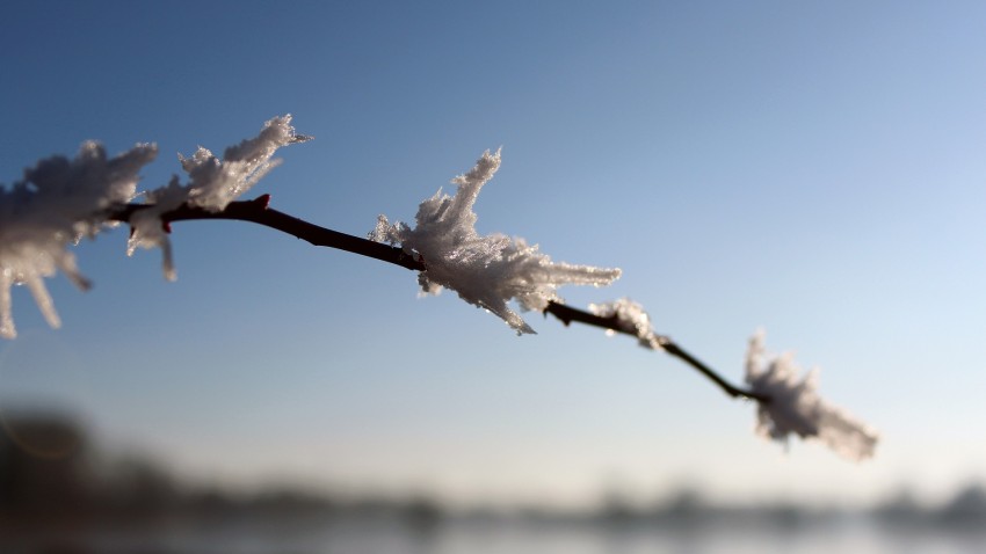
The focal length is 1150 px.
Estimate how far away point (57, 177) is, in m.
0.124
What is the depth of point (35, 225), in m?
0.121
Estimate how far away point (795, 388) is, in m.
0.133
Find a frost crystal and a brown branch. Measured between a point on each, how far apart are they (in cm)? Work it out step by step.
Frost crystal: pixel (481, 255), depth ≈ 15.0 cm
Brown branch: pixel (400, 260), depth ≈ 14.4 cm
Offset across the image ≈ 1.0 cm
Depth offset = 15.0 - 14.4 = 0.6 cm
Straight-line distance = √(offset across the image² + depth offset²) = √(1.0² + 0.6²) = 1.2 cm
